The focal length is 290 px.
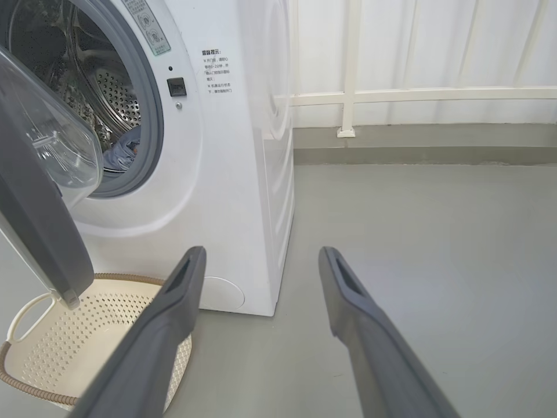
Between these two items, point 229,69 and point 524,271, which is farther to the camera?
point 524,271

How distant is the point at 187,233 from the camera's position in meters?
0.458

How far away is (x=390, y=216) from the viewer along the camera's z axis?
0.854 meters

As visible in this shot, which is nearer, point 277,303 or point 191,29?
point 191,29

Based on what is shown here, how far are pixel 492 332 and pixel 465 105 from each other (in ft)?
2.991

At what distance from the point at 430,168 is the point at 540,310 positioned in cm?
62.2

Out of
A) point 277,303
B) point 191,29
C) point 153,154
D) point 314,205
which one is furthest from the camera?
point 314,205

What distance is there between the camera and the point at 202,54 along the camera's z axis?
0.982 feet

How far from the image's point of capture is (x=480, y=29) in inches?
37.81

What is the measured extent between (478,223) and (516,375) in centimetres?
42.8

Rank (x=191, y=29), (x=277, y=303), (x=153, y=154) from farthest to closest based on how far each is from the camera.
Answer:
(x=277, y=303) > (x=153, y=154) > (x=191, y=29)

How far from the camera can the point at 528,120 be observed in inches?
44.38

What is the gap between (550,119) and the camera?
3.648 ft

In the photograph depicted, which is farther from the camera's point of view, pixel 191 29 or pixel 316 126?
pixel 316 126

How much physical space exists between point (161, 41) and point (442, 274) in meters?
0.684

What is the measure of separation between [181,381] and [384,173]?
0.914 meters

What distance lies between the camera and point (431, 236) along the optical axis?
2.517 feet

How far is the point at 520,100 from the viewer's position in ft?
3.563

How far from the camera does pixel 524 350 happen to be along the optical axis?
1.656 ft

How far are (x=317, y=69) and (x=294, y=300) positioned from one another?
853 millimetres

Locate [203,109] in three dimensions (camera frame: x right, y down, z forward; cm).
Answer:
(-8.9, -11.9, 33.4)

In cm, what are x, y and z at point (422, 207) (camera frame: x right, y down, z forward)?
(41.8, -0.5, 88.2)

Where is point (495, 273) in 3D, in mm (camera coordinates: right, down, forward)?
(462, 138, 652)
